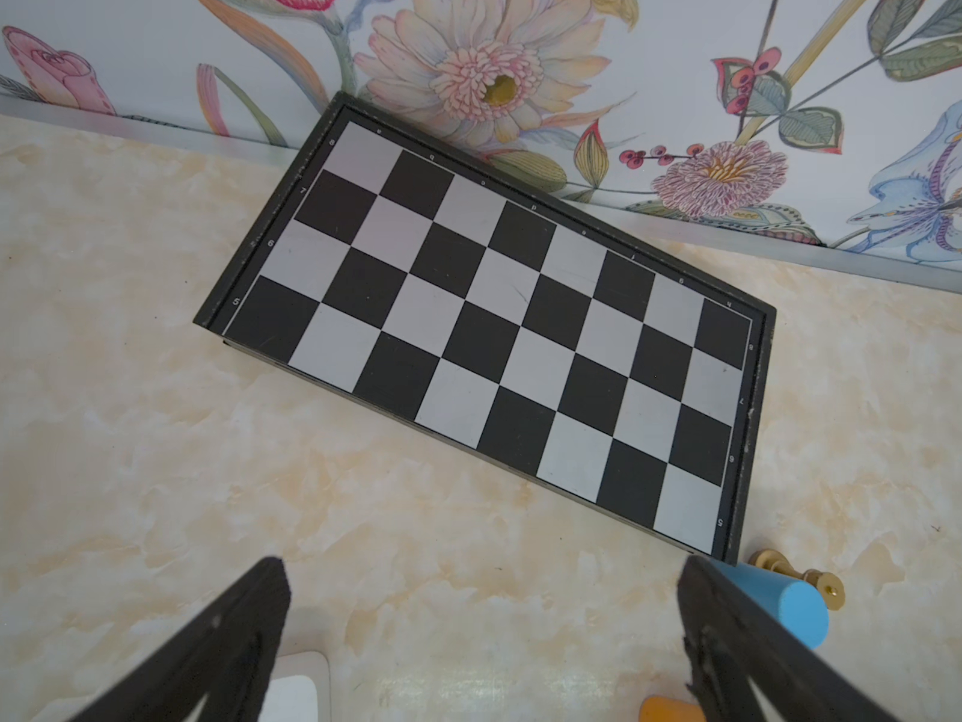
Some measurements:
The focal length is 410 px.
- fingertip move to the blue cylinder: Right: 16 centimeters / down: 11 centimeters / forward: 7 centimeters
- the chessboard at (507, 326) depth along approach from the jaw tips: 15 centimeters
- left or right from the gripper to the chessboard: Right
